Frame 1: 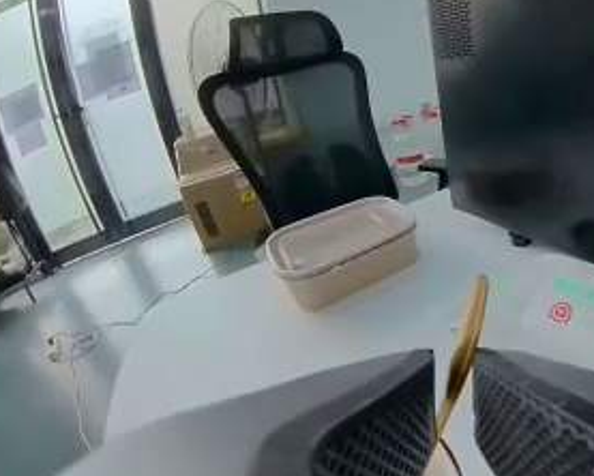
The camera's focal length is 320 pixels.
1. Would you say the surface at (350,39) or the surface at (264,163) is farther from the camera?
Looks like the surface at (350,39).
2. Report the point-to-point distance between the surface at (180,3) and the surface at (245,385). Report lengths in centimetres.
That's roughly 303.2 centimeters.
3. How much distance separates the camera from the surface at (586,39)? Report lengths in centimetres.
Estimated at 13.6 centimeters.
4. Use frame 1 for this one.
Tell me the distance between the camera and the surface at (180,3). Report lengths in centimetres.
Maybe 240.6 centimeters.
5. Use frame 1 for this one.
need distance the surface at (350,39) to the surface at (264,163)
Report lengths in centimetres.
Best guess: 209.5 centimeters.
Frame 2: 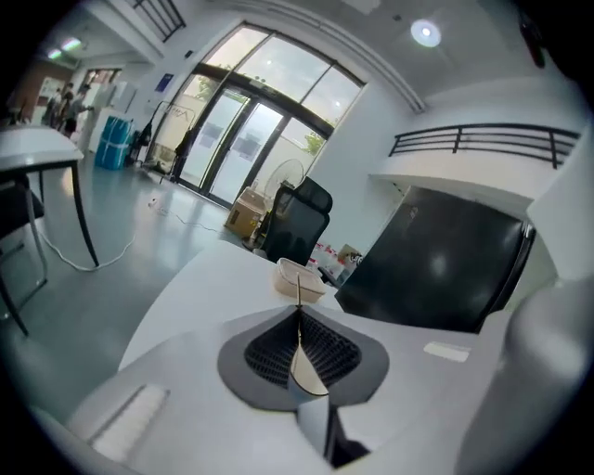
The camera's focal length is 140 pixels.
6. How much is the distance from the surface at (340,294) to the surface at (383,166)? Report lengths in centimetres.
310.6 centimeters
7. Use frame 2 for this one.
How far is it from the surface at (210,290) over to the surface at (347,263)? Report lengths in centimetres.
Roughly 316.4 centimeters in a straight line.
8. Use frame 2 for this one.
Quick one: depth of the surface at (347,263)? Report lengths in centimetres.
Its depth is about 307.4 centimeters.
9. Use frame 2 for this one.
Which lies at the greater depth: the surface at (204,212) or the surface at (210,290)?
I'd go with the surface at (204,212).
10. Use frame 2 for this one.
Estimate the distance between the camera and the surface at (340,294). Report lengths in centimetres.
Depth: 45.0 centimeters.
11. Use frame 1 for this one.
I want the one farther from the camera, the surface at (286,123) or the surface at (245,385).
My answer is the surface at (286,123).
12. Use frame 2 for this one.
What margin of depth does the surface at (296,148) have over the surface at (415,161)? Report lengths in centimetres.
That's about 84.0 centimeters.
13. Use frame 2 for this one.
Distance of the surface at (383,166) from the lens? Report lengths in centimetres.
About 246.5 centimeters from the camera.
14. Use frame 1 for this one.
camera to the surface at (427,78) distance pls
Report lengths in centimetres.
255.3 centimeters from the camera.
